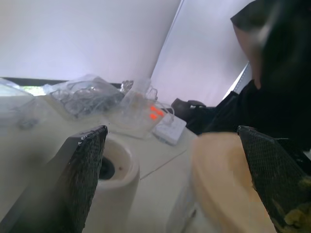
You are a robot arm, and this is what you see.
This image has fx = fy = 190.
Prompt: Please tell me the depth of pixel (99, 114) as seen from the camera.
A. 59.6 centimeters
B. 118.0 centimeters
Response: A.

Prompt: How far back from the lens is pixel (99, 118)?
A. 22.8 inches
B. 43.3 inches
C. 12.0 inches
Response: A.

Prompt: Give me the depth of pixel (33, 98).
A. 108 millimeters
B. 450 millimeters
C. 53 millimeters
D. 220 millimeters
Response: B.

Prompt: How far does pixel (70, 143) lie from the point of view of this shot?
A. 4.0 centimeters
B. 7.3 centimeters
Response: B.

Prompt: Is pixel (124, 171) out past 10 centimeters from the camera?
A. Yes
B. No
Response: A.

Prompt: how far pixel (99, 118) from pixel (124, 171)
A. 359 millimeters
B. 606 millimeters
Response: A.

